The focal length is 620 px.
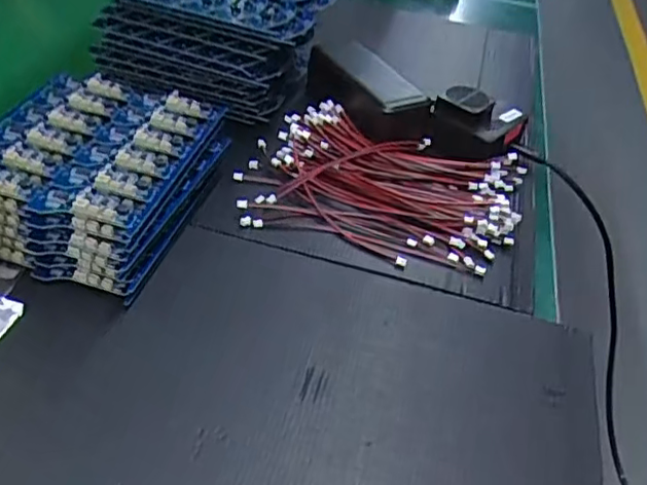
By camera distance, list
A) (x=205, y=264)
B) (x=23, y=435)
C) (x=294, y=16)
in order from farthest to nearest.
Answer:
1. (x=294, y=16)
2. (x=205, y=264)
3. (x=23, y=435)

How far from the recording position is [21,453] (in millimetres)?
307

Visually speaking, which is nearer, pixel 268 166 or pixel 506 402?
pixel 506 402

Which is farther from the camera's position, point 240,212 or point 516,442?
point 240,212

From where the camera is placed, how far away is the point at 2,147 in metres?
0.397

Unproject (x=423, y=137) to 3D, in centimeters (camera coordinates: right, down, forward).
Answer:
(8.7, -9.2, 55.1)

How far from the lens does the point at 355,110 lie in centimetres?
55.8

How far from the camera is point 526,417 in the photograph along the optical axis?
0.367 meters

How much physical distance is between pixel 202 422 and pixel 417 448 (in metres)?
0.117

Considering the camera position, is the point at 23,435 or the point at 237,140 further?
the point at 237,140

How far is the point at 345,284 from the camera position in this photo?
426 millimetres

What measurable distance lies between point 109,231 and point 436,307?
0.215 m

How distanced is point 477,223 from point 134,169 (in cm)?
24.8

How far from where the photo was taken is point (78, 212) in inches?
14.16

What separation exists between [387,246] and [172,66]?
0.243 meters

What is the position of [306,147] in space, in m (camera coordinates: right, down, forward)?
(-0.015, -0.078, 0.514)

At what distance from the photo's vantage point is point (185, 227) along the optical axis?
437 mm

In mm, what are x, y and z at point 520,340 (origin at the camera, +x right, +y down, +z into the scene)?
(126, 63, 407)

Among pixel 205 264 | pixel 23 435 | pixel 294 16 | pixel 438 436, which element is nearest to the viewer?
pixel 23 435

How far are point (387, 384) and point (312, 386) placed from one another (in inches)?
1.74

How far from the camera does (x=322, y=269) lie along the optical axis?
43.4cm

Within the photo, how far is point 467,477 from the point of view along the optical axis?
0.331 m

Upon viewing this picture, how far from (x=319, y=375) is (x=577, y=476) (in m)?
0.147
